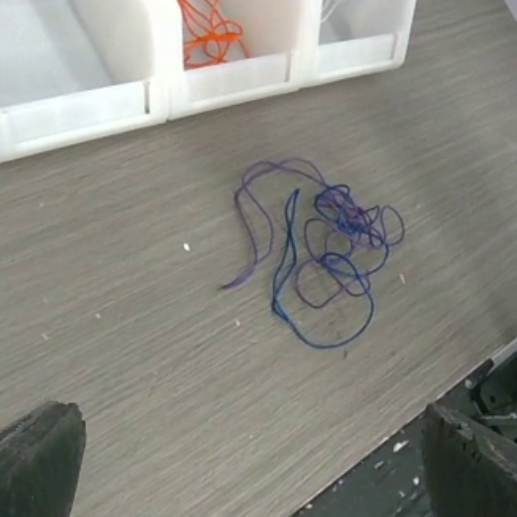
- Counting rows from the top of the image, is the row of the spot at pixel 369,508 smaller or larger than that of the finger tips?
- Larger.
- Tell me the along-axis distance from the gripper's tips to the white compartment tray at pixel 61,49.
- Roughly 337 millimetres.
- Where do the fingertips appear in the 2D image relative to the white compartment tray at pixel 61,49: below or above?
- Below.
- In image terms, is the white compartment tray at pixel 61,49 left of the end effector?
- Yes.
